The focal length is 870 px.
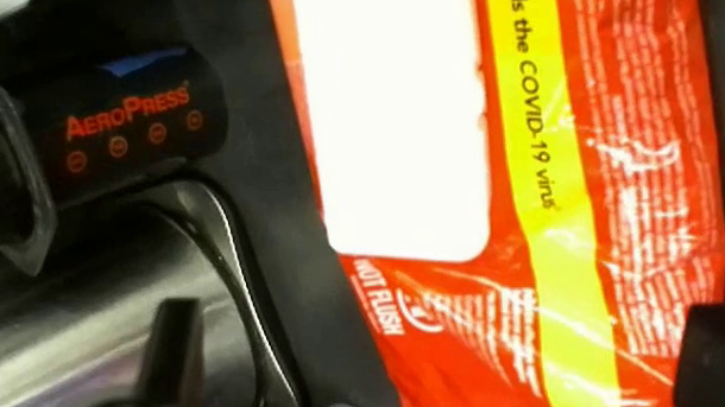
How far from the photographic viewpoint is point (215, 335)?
1.508 ft

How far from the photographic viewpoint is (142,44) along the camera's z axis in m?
0.481

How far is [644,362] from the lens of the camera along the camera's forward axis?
27.7 cm

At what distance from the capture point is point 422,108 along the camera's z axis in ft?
0.899

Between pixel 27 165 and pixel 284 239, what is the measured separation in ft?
0.473

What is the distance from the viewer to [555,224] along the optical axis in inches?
10.85

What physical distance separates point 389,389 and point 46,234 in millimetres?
185

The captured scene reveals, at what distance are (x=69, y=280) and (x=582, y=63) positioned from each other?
29.3 cm

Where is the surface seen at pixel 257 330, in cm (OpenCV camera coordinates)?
(-5.8, 7.0, 47.2)

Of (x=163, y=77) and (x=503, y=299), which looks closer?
(x=503, y=299)

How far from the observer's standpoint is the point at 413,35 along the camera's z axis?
0.877ft

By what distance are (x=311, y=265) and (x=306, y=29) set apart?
17.4 cm

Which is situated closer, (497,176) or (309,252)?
(497,176)

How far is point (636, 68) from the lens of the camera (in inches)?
10.11

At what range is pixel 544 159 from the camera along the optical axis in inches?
10.61

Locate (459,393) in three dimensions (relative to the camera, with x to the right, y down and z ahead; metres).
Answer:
(0.036, 0.071, 0.328)

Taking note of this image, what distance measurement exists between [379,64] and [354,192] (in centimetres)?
5.2

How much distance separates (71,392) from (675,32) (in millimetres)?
315

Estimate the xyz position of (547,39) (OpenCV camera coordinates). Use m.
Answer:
(0.052, -0.047, 0.257)

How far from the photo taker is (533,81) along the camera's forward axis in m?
0.263

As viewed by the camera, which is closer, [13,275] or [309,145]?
[309,145]

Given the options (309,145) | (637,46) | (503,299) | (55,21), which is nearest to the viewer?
(637,46)

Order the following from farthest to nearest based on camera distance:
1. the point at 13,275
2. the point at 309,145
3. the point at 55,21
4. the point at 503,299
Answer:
the point at 55,21, the point at 13,275, the point at 309,145, the point at 503,299
